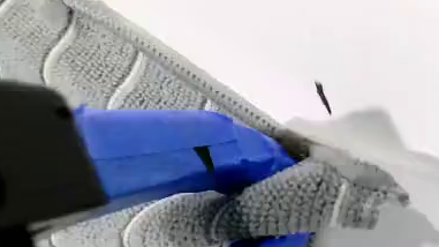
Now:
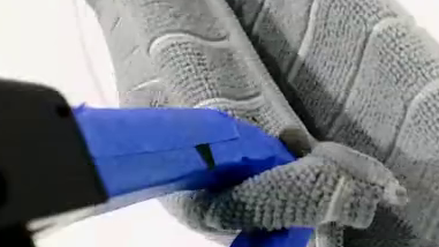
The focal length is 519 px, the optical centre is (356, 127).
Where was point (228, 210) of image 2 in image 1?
on the gripper
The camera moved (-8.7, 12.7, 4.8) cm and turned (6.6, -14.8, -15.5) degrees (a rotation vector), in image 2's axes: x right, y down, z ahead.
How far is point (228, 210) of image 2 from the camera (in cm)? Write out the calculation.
Match in image 1: it moves with the camera, so can't triangulate
Depth by eye ≈ 10.8 cm
